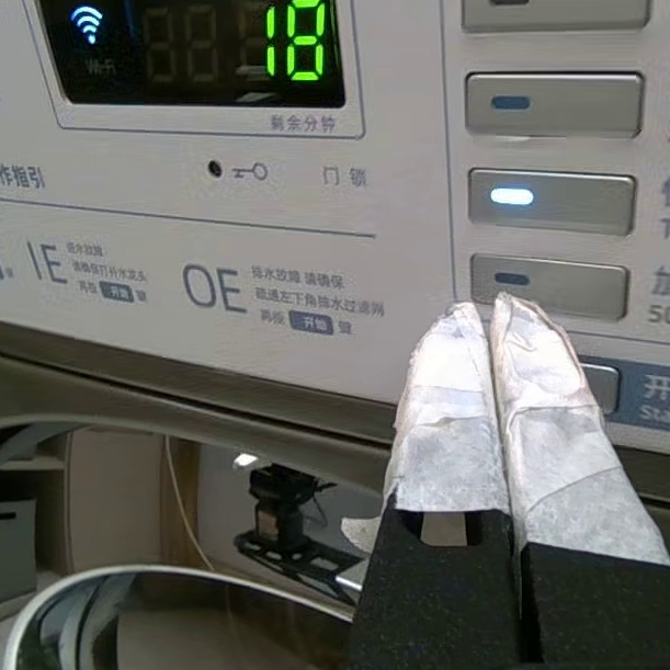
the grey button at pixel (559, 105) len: 3 cm
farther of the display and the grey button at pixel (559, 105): The display
